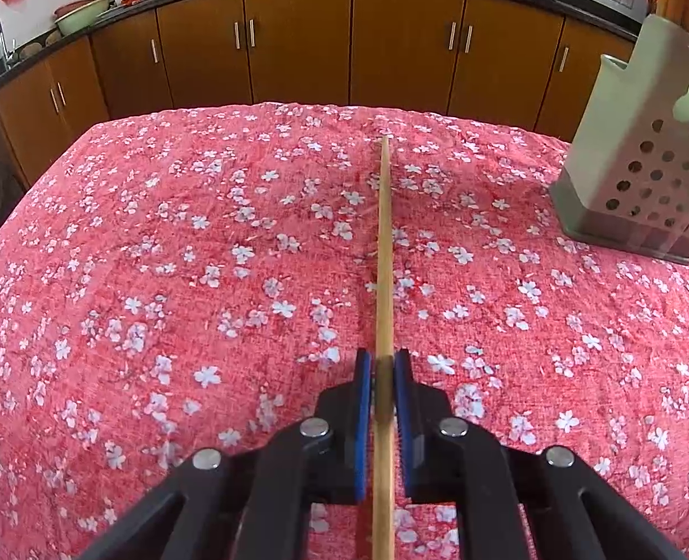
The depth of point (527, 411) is 11.6 cm.
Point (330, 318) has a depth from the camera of 14.6 cm.
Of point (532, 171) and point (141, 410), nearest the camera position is point (141, 410).
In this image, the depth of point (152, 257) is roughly 16.9 cm.
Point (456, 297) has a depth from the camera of 15.2 cm.
